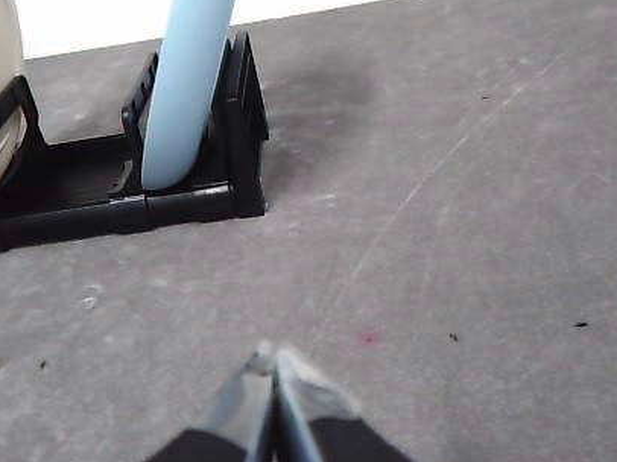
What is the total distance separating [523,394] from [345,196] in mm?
179

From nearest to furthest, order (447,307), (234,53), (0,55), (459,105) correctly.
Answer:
(447,307), (234,53), (0,55), (459,105)

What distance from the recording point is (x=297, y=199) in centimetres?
42.3

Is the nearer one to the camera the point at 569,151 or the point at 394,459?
the point at 394,459

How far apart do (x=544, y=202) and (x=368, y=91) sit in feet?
0.677

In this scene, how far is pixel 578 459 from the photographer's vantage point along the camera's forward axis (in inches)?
9.65

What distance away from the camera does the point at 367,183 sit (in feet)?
1.402

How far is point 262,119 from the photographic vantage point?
0.488m

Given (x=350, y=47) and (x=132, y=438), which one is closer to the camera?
(x=132, y=438)

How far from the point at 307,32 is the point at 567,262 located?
1.430 ft

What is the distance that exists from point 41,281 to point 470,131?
0.287 m

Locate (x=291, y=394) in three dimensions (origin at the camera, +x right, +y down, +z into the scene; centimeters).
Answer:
(-0.3, 2.6, 10.8)

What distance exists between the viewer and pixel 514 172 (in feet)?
1.344

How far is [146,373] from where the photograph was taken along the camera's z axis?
31.6 cm

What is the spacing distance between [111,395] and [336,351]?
0.104 meters

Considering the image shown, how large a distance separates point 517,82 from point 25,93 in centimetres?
35.1

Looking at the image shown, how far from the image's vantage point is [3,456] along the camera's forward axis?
0.943ft

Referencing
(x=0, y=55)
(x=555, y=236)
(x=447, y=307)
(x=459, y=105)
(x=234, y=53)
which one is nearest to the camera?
(x=447, y=307)

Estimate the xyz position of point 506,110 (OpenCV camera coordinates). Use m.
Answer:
(0.136, -0.083, 0.478)

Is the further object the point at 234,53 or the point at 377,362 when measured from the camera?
the point at 234,53

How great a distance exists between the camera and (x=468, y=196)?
395 mm

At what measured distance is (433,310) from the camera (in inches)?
12.64

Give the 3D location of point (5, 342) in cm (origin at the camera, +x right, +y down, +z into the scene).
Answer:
(-15.8, 5.8, 35.1)
